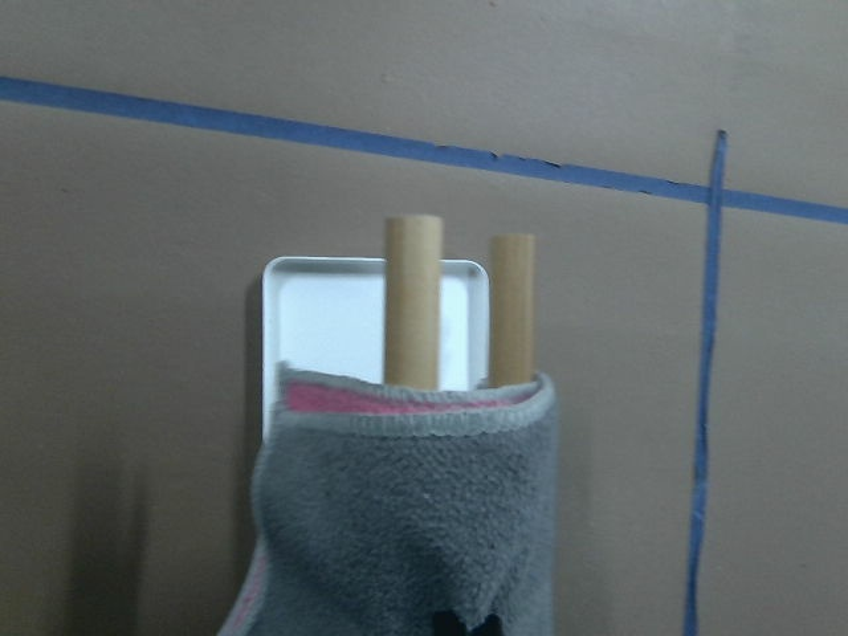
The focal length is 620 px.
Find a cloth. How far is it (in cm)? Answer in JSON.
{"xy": [404, 502], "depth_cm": 14.4}
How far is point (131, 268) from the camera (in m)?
0.269
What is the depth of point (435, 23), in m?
0.307
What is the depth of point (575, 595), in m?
0.324
